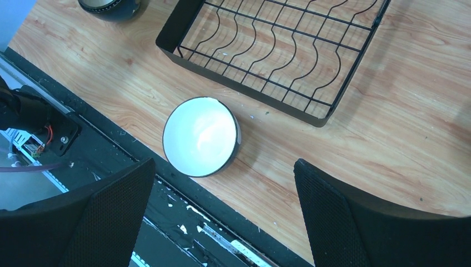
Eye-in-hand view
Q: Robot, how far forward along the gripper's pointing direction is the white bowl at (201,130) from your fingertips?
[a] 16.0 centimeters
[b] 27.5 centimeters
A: [a]
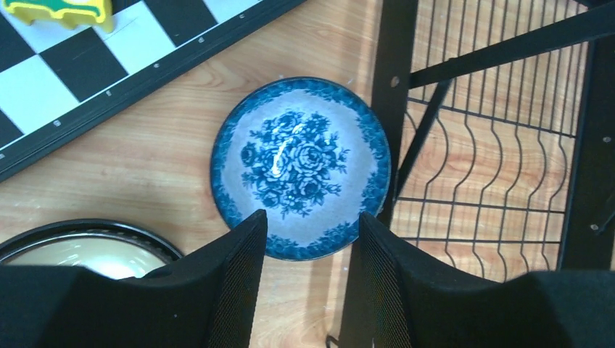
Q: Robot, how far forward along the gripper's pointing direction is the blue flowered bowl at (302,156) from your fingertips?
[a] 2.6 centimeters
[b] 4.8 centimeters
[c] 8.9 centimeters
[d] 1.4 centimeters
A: [c]
